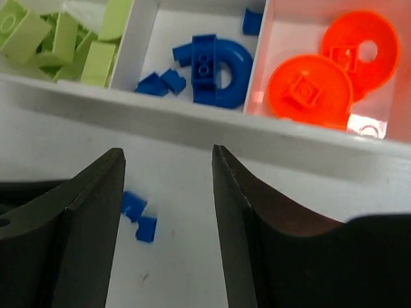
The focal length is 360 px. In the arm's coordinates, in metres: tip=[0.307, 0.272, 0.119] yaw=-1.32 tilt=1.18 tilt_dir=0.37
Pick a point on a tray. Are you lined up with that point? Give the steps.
Tray: at (342, 137)
Spot straight below the gripper: (215, 177)
Offset right in the image ≈ 0.072 m
Offset up in the image ≈ 0.007 m
Image right, in the arm's axes = (cos(yaw), sin(yaw)) = (cos(-1.32), sin(-1.32)) = (0.248, -0.969)
Image up, in the arm's axes = (-sin(yaw), cos(yaw)) = (0.969, 0.248)
Move = offset right × image right + offset up × image up = 0.072 × (0.248, -0.969) + 0.007 × (0.969, 0.248) = (0.025, -0.068) m
Target = tip + move = (0.307, 0.272) + (0.025, -0.068) = (0.332, 0.204) m
Length of the move = √(0.025² + (-0.068)²) = 0.072 m
Lined up (within 0.02 m)? 0.072 ≥ 0.02, so no
